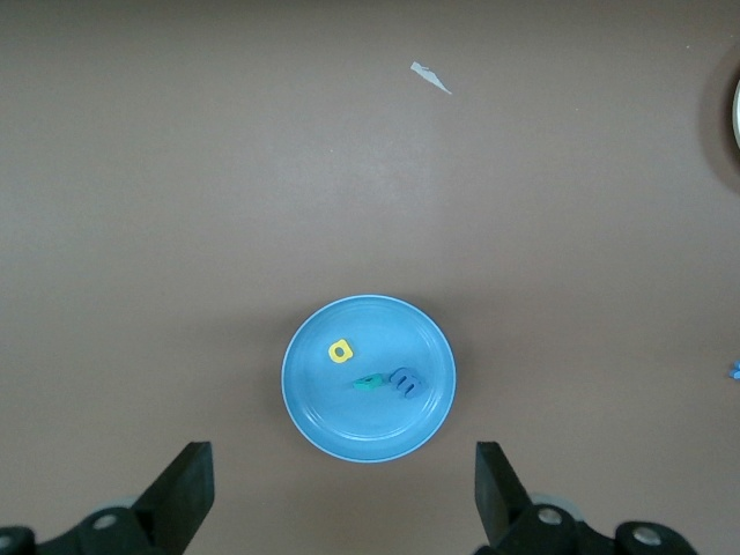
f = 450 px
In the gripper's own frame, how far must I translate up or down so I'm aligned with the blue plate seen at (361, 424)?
You'd move 138mm down.
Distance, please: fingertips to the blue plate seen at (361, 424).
381mm from the fingertips.
